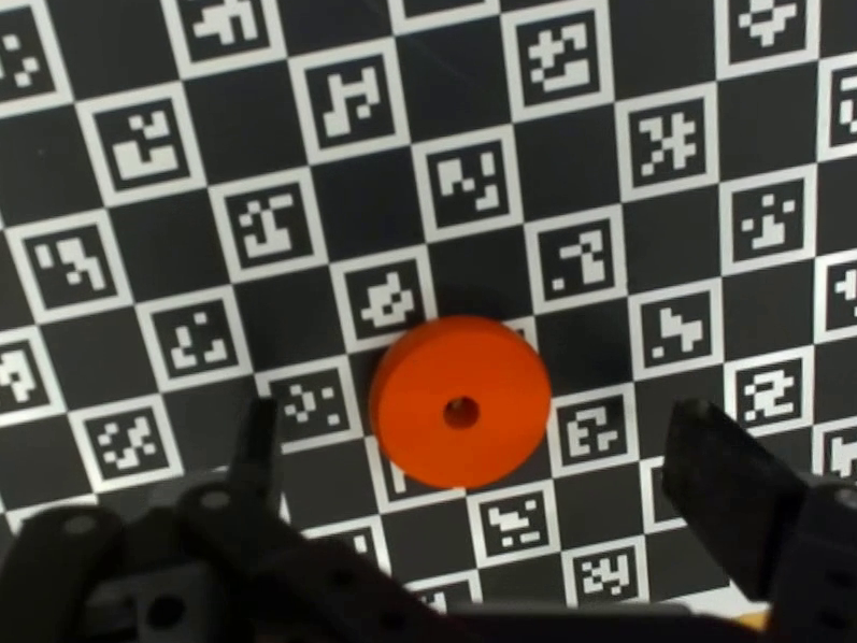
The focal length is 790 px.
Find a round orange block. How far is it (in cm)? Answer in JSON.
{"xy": [462, 385], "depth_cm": 15.7}
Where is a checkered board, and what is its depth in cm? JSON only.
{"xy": [114, 165], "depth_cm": 14.9}
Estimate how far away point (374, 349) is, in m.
0.17
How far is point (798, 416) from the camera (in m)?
0.18
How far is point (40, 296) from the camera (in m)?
0.16
